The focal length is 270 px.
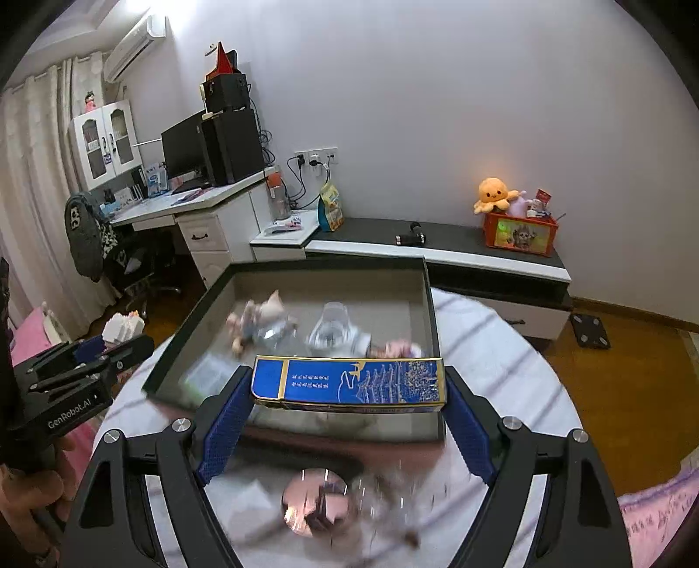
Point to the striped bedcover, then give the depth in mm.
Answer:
[503, 363], 247 mm

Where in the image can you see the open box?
(426,303)

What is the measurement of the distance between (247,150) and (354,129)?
54.6 centimetres

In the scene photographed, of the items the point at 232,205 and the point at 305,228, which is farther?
the point at 305,228

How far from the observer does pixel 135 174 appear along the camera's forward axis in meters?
1.678

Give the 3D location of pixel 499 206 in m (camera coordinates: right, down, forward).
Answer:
(0.630, -0.378, 0.917)

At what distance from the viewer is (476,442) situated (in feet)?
0.222

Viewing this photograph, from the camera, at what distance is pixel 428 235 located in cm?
114.7

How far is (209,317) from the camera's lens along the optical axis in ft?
1.064

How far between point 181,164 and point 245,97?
2.124ft

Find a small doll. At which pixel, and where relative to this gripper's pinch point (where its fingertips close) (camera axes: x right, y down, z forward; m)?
(258, 319), offset (-0.100, -0.013, 0.172)

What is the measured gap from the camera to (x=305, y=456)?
19.3cm

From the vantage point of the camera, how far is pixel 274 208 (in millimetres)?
1372

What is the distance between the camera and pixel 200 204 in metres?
0.999

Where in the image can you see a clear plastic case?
(334,328)

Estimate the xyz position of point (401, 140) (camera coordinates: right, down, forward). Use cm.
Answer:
(26.3, -73.4, 107.0)

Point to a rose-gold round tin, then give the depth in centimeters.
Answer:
(315, 507), 13.3 centimeters

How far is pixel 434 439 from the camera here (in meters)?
0.154

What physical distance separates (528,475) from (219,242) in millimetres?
1262

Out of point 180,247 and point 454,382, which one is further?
point 180,247

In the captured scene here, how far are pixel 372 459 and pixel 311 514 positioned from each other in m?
0.067

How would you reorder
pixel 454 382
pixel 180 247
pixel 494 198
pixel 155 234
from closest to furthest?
pixel 454 382 < pixel 494 198 < pixel 155 234 < pixel 180 247
